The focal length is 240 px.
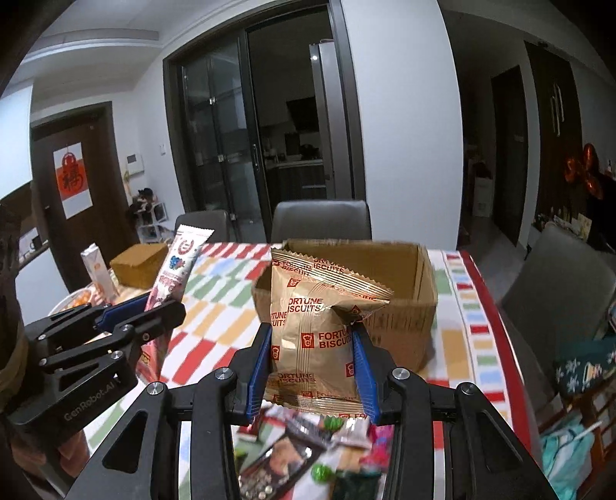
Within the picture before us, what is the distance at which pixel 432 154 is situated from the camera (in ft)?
3.62

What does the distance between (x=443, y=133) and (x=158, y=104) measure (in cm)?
224.8

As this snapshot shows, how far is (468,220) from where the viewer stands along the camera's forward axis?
107.15 inches

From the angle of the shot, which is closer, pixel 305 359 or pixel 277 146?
pixel 305 359

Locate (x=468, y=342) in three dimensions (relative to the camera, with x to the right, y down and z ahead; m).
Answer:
(0.275, 0.136, 0.333)

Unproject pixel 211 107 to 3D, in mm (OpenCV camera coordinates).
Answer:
(-790, -1247, 1452)

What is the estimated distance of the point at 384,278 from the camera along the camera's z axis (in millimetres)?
395

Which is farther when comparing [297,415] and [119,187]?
[119,187]

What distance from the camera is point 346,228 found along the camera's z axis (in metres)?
0.81

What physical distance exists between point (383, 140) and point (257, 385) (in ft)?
4.52

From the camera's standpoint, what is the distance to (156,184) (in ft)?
6.08

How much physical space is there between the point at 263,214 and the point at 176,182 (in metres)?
0.91

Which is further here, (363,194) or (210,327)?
(363,194)

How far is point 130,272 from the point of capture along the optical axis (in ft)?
2.02

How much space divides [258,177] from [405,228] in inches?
42.31

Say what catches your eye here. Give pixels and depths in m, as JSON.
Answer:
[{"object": "candy packet", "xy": [177, 269], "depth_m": 0.146}, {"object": "box", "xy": [400, 292], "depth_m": 0.399}]

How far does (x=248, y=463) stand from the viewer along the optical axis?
0.21 meters

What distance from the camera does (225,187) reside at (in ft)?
5.83
